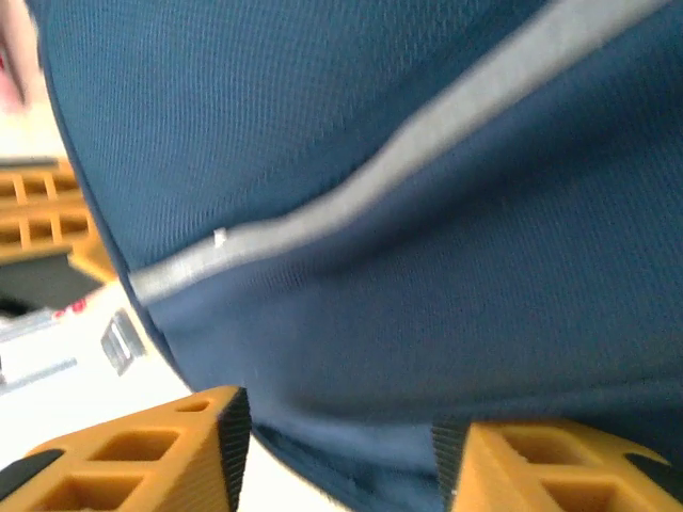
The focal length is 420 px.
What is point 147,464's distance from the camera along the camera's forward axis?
6.0cm

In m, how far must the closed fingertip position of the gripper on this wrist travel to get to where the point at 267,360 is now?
0.033

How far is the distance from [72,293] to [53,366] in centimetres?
52.7

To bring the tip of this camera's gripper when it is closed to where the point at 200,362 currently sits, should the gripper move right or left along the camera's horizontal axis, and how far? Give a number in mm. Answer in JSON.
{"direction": "left", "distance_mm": 48}

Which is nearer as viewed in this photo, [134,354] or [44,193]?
[44,193]

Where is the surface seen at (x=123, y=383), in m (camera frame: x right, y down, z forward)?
(-0.244, 0.147, 0.473)

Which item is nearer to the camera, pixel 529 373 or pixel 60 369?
pixel 529 373

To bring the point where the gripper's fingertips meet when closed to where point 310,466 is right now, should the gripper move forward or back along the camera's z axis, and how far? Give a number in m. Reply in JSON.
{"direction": "forward", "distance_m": 0.027}

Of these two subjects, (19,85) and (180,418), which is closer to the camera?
(180,418)

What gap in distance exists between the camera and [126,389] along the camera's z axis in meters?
0.471

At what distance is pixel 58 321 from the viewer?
0.622m

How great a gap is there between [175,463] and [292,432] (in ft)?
0.209

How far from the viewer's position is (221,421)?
0.245 feet

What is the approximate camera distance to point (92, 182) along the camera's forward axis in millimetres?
149

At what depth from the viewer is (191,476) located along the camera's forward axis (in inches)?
2.40

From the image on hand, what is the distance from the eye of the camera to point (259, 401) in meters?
0.124

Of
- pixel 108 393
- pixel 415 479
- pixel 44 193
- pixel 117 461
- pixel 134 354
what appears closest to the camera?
pixel 117 461

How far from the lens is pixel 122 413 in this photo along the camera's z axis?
0.508 m

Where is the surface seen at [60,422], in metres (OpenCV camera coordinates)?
(-0.403, 0.245, 0.602)

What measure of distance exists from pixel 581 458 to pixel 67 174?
21.1cm

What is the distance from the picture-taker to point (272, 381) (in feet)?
0.390

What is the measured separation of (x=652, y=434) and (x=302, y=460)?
89 millimetres

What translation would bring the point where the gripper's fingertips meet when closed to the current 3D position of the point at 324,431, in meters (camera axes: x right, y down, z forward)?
(-0.004, 0.013, 0.016)

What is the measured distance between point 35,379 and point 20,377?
1.8 centimetres

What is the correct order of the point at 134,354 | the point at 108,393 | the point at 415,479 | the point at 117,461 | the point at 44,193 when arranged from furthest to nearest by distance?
1. the point at 108,393
2. the point at 134,354
3. the point at 44,193
4. the point at 415,479
5. the point at 117,461

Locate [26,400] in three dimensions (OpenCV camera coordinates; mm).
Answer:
(-435, 204, 579)

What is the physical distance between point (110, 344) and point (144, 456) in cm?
43.9
